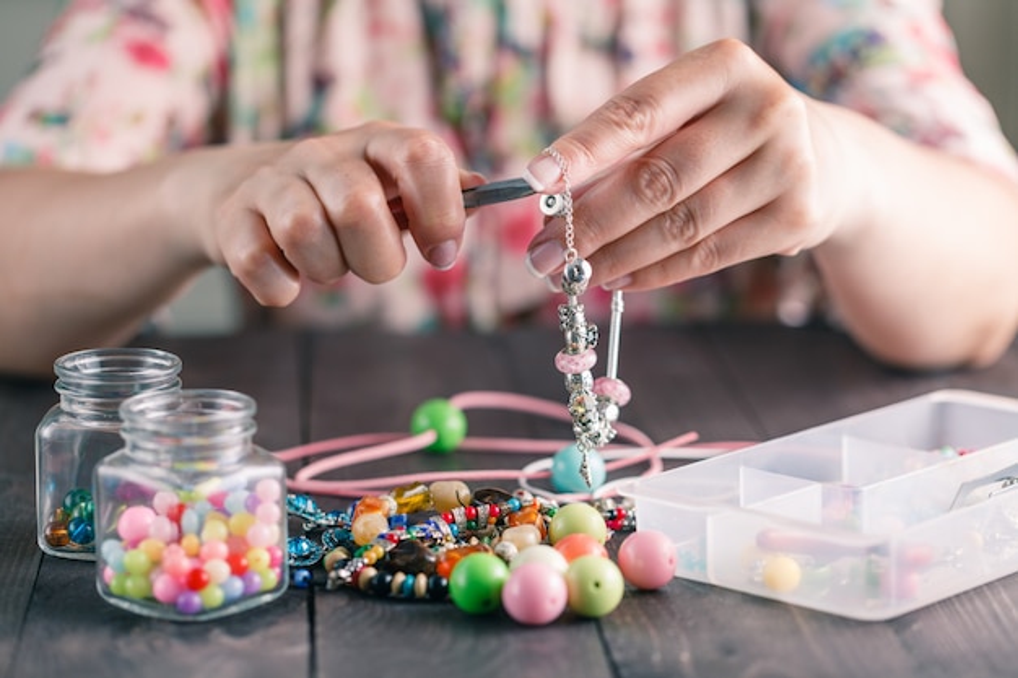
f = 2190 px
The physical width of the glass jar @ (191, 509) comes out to 4.6 cm.
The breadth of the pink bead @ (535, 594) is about 1.6 cm.
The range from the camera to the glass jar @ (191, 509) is 53.2 cm.
